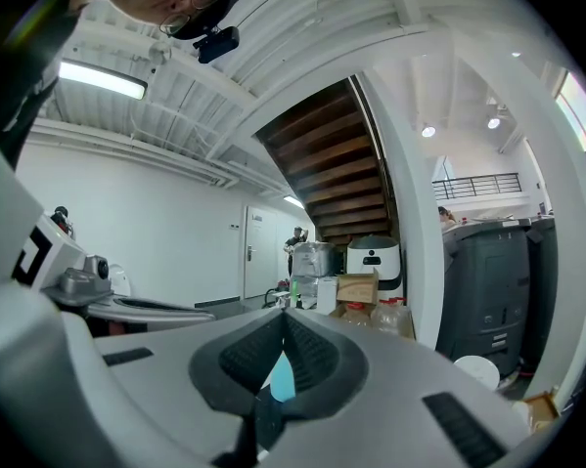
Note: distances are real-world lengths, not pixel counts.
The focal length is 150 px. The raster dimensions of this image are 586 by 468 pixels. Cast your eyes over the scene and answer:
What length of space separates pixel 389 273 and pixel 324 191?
1.447 metres

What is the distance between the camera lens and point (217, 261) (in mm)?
2424

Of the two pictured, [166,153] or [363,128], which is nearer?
[363,128]

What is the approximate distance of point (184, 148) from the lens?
1805 mm

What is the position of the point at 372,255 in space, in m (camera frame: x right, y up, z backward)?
(0.733, -0.197, -1.269)

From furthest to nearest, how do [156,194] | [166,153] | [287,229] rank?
[287,229] → [156,194] → [166,153]

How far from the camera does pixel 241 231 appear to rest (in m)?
2.889

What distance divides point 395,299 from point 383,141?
6.056 feet

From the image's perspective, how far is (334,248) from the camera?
6.219 ft

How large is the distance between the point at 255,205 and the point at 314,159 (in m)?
1.870

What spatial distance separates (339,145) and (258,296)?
3085 millimetres

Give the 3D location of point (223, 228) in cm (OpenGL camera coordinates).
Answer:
(-129.4, 11.3, -259.4)

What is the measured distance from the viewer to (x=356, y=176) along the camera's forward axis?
1.833m

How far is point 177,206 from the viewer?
77.79 inches

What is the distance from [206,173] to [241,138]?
3.058 feet

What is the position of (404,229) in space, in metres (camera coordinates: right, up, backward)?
(1.198, 0.057, -1.381)

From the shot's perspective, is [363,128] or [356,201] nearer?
[363,128]

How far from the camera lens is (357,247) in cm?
138.6

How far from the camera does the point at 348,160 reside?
173.4cm

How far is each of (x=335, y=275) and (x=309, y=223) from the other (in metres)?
3.095

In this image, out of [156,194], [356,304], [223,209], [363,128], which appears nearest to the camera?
[356,304]

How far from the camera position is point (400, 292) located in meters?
1.150

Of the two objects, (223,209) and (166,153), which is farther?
(223,209)
